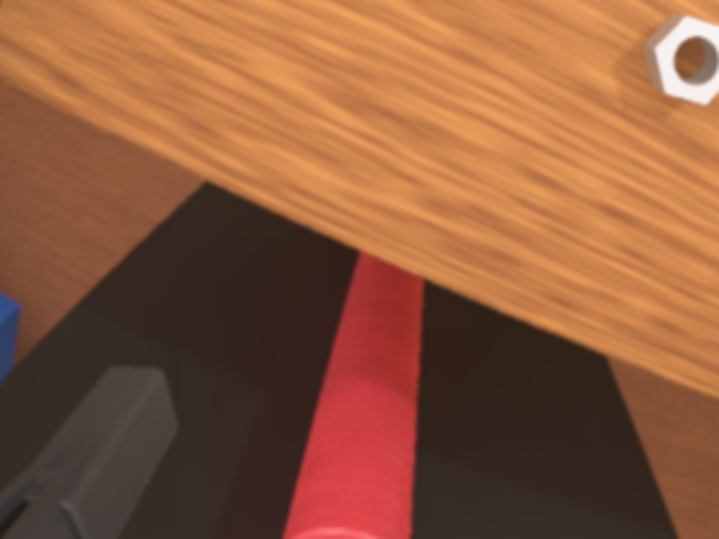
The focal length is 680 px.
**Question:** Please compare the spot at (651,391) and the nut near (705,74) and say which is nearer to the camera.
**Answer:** the nut near (705,74)

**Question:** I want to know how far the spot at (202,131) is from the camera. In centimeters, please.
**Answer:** 34.8 cm

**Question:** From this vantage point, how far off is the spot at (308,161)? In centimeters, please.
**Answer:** 34.8 cm

